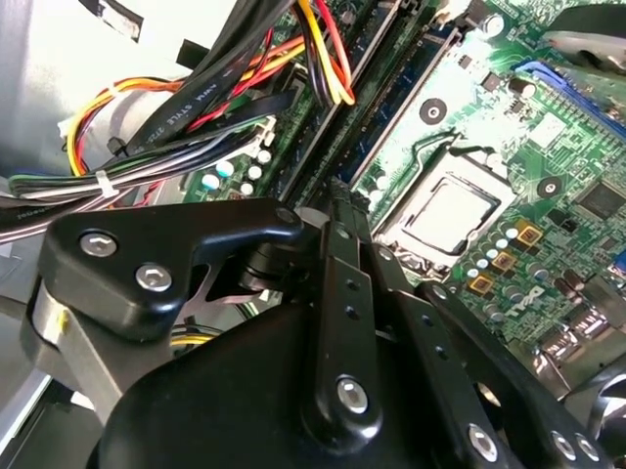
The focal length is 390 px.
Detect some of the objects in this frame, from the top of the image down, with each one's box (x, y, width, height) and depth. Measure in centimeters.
green motherboard: [355, 0, 271, 346], 18.6 cm
black cable bundle: [126, 0, 167, 155], 9.9 cm
green motherboard: [185, 0, 192, 203], 17.2 cm
black cable bundle: [11, 131, 245, 72], 12.2 cm
black cable bundle: [0, 191, 129, 52], 11.0 cm

